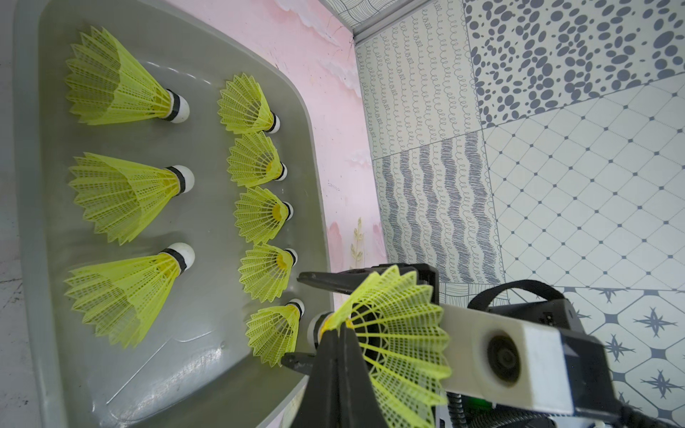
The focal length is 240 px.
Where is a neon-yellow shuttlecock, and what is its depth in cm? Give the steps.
Location: (120, 291)
Endpoints: (126, 259), (145, 334)
Span in the image = √((145 - 126)² + (334 - 259)²) = 77 px
Physical span ≈ 5.2 cm
Depth = focal length × physical span / span in the image = 240 × 5.2 / 77 = 16.2 cm
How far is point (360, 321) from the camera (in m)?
0.141
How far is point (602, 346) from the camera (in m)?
0.102
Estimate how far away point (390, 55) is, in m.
0.673
